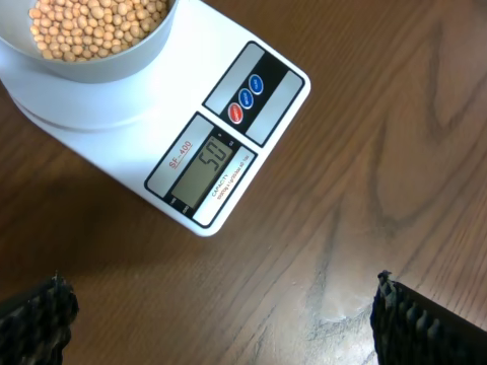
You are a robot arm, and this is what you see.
length of the display:
5cm
the display aperture needed:
2cm
the display depth:
24cm
